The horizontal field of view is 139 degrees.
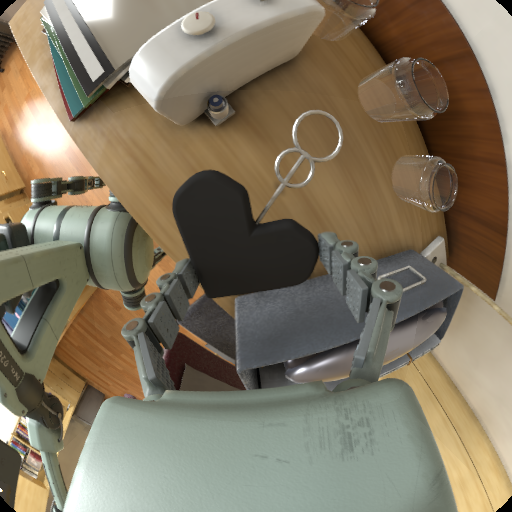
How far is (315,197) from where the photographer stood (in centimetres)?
28.7

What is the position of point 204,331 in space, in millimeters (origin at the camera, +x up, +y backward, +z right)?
(-322, -846, -220)

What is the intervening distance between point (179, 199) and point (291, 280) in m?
0.10

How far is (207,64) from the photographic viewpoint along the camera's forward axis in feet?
0.37

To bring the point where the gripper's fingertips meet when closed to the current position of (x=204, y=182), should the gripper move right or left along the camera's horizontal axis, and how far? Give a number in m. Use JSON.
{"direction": "left", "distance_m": 0.031}

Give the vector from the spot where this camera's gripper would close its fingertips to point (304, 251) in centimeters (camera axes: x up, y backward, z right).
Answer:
(1.0, 0.4, 3.4)

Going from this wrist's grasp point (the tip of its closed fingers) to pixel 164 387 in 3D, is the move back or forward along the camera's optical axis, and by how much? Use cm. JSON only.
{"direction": "back", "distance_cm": 8.5}

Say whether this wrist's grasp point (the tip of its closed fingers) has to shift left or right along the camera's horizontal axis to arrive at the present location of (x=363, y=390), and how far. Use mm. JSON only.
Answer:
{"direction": "right", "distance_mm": 23}

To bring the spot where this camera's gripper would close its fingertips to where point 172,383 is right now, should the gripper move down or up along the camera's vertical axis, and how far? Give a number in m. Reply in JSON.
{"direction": "down", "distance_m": 0.052}

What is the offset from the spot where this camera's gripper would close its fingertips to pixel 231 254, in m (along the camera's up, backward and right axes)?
(0.007, 0.004, -0.017)

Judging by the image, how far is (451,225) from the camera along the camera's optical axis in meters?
0.32

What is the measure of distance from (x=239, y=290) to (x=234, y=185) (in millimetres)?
79

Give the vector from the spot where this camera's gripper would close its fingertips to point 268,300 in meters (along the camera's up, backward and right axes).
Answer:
(-0.061, -0.168, 0.019)

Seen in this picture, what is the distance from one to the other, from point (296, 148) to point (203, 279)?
11.3cm

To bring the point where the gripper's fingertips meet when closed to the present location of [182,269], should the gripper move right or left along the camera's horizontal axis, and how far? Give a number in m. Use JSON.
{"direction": "left", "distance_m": 0.052}

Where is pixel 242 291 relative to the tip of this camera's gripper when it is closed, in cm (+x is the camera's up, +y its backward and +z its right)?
(-2.1, -1.2, -1.0)

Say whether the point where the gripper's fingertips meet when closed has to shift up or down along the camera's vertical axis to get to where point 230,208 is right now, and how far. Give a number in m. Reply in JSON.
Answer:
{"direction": "up", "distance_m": 0.036}

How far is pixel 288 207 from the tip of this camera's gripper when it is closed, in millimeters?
166

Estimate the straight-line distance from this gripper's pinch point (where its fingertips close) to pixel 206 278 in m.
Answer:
0.04

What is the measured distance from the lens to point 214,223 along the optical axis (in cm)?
13.4
